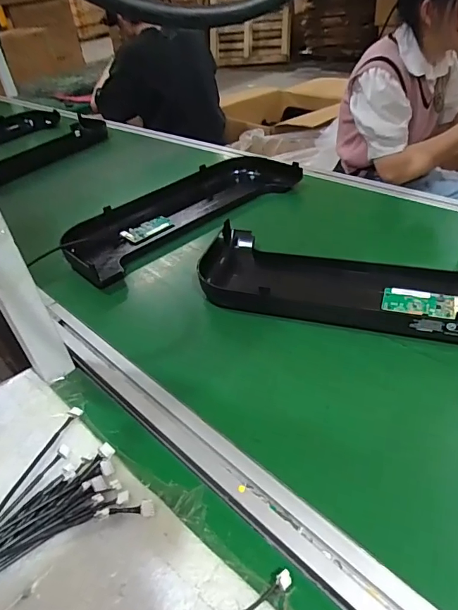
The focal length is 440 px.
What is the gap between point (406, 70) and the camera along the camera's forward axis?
107.8 centimetres

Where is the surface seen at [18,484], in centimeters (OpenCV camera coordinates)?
(-20.9, 17.8, 43.5)

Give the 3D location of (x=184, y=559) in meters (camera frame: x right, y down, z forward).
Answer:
(-0.038, 0.215, 0.370)

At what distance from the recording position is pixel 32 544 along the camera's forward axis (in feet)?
1.291

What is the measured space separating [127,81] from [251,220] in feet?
4.045

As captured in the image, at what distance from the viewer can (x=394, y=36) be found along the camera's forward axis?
1085 mm

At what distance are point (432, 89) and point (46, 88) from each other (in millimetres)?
1747

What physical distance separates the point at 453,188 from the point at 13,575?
1.371m

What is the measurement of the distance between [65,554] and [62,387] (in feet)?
0.703

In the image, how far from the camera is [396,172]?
1.116 meters

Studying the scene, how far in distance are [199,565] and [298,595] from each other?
8.2 centimetres

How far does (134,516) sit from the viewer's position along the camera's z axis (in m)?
0.399

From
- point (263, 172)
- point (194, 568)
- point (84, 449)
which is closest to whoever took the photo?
point (194, 568)

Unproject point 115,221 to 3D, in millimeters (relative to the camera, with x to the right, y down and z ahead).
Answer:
(-228, -168, 883)

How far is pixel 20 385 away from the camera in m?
0.553

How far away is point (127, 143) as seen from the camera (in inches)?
55.86

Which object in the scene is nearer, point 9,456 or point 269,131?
point 9,456

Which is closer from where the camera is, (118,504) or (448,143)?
(118,504)

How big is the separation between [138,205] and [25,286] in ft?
1.536

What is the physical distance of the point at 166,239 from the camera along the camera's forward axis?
83.0cm

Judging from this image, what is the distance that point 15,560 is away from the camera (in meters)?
0.385

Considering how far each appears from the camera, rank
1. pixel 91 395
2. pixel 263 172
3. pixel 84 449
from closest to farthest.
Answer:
pixel 84 449 → pixel 91 395 → pixel 263 172

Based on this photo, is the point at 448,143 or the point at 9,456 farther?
the point at 448,143
